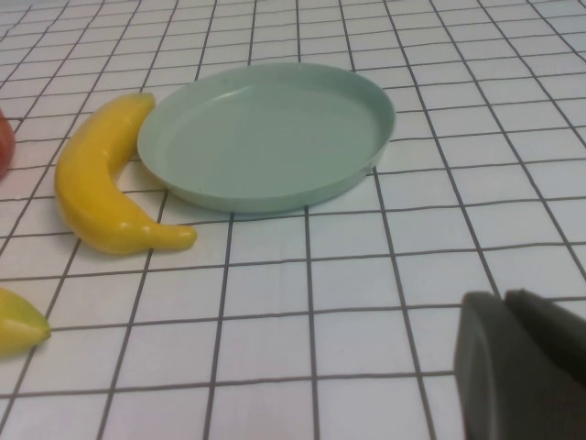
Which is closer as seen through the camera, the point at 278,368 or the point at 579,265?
the point at 278,368

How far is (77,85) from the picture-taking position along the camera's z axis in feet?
1.831

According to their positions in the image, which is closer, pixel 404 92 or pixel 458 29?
pixel 404 92

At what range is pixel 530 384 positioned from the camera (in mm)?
80

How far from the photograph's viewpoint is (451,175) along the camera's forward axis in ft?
1.252

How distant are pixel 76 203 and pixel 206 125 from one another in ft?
0.474

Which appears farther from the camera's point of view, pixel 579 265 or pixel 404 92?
pixel 404 92

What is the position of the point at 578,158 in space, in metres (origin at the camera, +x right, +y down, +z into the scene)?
(0.195, -0.050, 0.382)

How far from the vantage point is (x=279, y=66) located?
19.27 inches

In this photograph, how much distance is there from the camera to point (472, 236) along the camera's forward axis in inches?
13.07

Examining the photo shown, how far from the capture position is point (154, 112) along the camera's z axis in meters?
0.437

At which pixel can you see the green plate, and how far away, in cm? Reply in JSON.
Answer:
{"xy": [266, 137], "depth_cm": 43.0}

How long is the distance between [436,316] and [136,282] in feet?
0.561

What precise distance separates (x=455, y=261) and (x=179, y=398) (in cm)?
16.7

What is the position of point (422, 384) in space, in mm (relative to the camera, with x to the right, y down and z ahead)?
(60, 70, 256)

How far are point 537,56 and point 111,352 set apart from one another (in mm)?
449

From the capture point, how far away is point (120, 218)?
332 mm

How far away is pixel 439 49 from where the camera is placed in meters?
0.546
